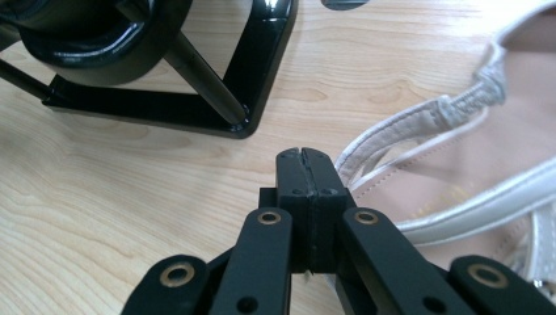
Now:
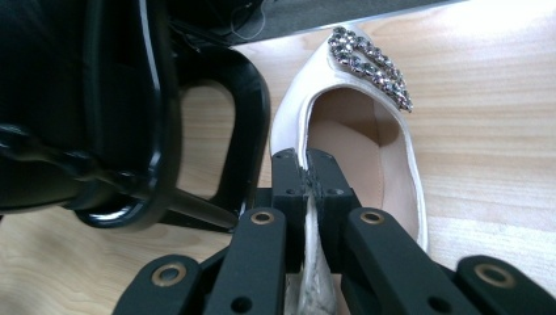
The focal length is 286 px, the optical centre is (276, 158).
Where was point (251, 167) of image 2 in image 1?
[268, 60]
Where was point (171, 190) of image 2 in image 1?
[176, 23]
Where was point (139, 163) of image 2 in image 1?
out of view
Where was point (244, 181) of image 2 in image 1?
[259, 74]
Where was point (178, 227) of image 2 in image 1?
[164, 128]
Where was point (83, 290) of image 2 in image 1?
[33, 193]
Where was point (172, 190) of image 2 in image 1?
[178, 24]
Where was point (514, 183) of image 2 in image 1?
out of view
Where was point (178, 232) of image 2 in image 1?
[164, 134]
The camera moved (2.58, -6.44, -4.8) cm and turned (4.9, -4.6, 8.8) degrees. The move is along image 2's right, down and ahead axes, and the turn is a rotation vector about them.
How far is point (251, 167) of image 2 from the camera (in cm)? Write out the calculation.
In image 1: (268, 60)
Lens distortion: small
With the camera's turn undone = (268, 60) rotated by (-4.9, 4.6, -8.8) degrees = (278, 87)
Disparity in y = 87 − 167 = -80 px
Pixels from centre = 87 − 158 = -71 px
Depth = (focal length × move down − pixels from centre × move ahead) / disparity = (286 × (-6.44) − (-71) × (-4.8)) / (-80) = (-1841.84 − 340.8) / (-80) = -2182.64 / (-80) = 27.3 cm
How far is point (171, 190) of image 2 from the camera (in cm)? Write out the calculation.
In image 1: (176, 23)
Lens distortion: small
With the camera's turn undone = (176, 23) rotated by (-4.9, 4.6, -8.8) degrees = (188, 69)
Disparity in y = 69 − 190 = -121 px
Pixels from centre = 69 − 158 = -89 px
Depth = (focal length × move down − pixels from centre × move ahead) / disparity = (286 × (-6.44) − (-89) × (-4.8)) / (-121) = (-1841.84 − 427.2) / (-121) = -2269.04 / (-121) = 18.8 cm
